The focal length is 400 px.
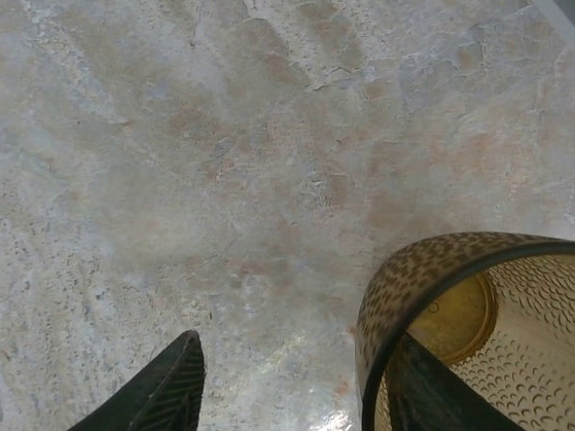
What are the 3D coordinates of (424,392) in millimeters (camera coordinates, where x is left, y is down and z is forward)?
(-23, 30, 69)

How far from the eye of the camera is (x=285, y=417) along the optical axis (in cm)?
16.5

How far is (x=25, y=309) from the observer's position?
165mm

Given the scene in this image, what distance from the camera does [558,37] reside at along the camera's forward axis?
5.76 inches

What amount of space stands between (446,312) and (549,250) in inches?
3.04

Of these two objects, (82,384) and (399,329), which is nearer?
(399,329)

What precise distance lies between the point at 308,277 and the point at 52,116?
0.391 feet

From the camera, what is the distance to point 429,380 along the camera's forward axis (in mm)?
69

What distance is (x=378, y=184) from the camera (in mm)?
154

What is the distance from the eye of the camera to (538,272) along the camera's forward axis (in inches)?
5.36

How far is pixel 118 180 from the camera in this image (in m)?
0.158

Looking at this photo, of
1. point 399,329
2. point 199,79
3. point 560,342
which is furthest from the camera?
point 199,79

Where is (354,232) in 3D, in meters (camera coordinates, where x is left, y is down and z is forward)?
(-0.026, 0.007, 0.156)

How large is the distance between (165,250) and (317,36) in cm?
10.2

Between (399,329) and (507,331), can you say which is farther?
(507,331)

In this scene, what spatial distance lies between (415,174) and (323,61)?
0.055m

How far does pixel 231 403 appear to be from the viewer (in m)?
0.165

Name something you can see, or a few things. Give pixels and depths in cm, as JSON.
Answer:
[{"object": "table", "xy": [209, 143], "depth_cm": 15.5}, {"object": "amber cup", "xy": [494, 340], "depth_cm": 15.4}]
